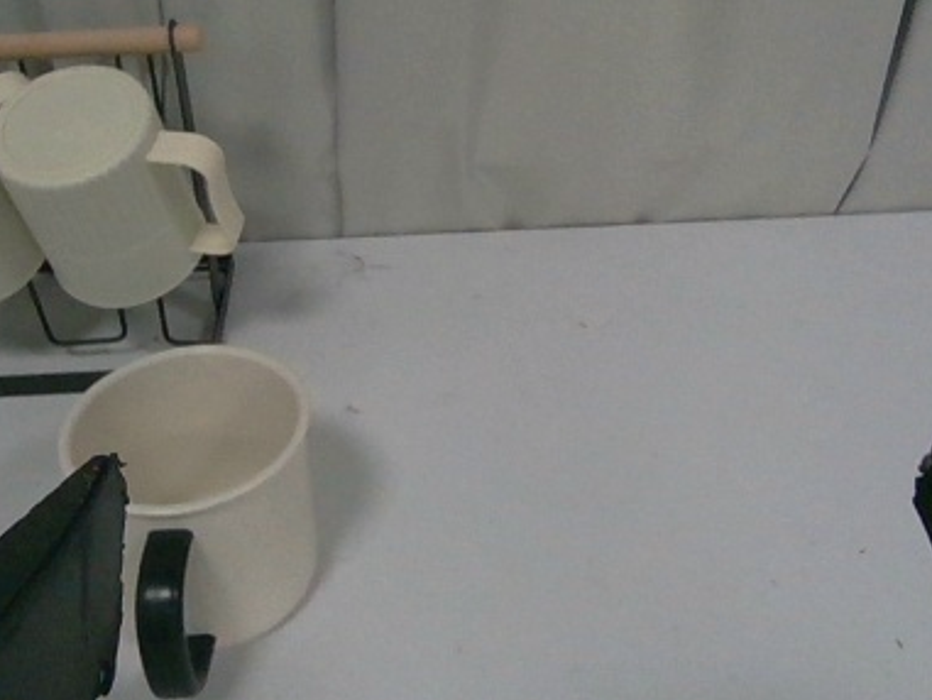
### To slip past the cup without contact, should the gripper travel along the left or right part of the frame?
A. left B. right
B.

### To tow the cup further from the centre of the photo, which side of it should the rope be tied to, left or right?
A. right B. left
B.

